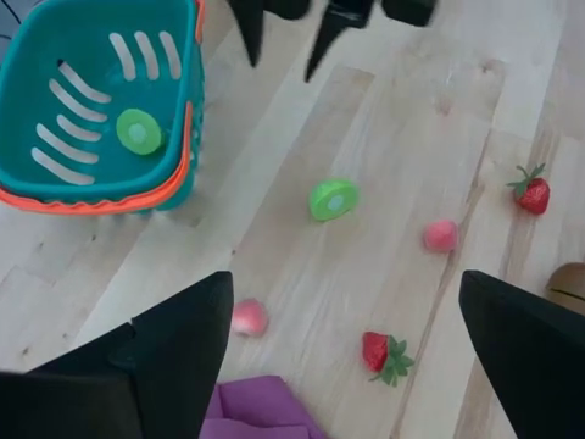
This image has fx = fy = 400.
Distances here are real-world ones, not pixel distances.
Point (512, 249) and point (138, 118) are 38.9 centimeters apart.
Point (444, 367) has a depth from the camera of 32.7 centimeters.
distance from point (434, 277) to point (444, 367) is roughly 7.9 centimeters
In this image, the depth of point (434, 277) is roughly 35.7 centimeters.
Measured from the camera, the farther of point (121, 77) and point (512, 249) is point (121, 77).
In terms of distance to the camera, between point (184, 364) and point (267, 295) the larger belongs to point (267, 295).
The range from the camera to point (138, 118) is 40.6 centimeters.
